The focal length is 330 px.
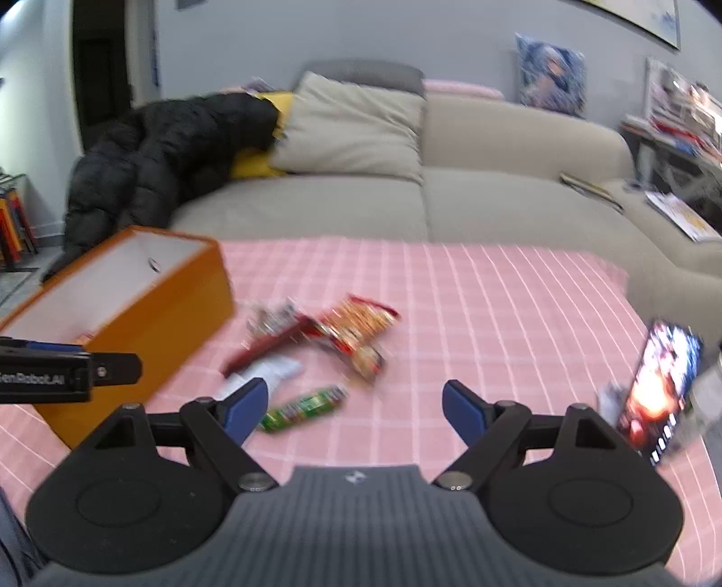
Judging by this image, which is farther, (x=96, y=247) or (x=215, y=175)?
(x=215, y=175)

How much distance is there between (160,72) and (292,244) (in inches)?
54.17

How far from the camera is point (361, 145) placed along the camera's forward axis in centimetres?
87.2

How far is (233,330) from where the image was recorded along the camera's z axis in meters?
0.409

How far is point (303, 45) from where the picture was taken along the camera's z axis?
3.436ft

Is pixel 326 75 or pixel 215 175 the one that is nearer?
pixel 215 175

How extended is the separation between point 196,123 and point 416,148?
641 millimetres

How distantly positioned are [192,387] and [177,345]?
0.050 metres

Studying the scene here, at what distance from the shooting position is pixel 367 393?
0.331 metres

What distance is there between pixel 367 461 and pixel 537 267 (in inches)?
17.65

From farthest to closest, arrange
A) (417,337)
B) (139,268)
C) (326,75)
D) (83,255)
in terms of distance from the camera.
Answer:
1. (326,75)
2. (83,255)
3. (139,268)
4. (417,337)

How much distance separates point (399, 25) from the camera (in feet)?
3.174

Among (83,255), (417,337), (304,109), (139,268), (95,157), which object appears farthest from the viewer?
(304,109)

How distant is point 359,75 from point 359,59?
149 millimetres

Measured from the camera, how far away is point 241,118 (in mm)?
747

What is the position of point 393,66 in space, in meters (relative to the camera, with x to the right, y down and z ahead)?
(0.130, -0.871, 1.015)

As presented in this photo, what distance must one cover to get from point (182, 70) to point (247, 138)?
0.853 meters

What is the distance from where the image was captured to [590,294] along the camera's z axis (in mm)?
458

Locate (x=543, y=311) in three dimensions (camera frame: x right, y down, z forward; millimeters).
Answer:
(260, 11, 425)

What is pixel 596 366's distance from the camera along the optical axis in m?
0.338

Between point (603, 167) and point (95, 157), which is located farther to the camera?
point (603, 167)

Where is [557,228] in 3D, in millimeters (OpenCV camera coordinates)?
(460, -174, 668)

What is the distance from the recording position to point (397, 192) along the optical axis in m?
0.810
